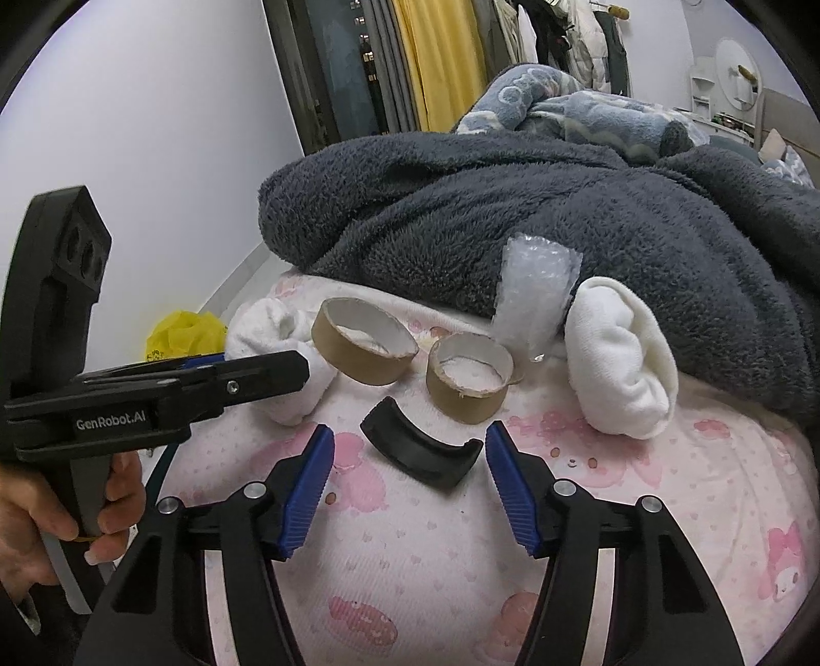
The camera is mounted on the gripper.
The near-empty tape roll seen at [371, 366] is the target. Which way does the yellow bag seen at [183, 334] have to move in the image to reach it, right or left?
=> Right.
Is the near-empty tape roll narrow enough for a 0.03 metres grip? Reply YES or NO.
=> NO.
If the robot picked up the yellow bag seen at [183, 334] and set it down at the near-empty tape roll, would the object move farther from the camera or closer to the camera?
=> Closer.
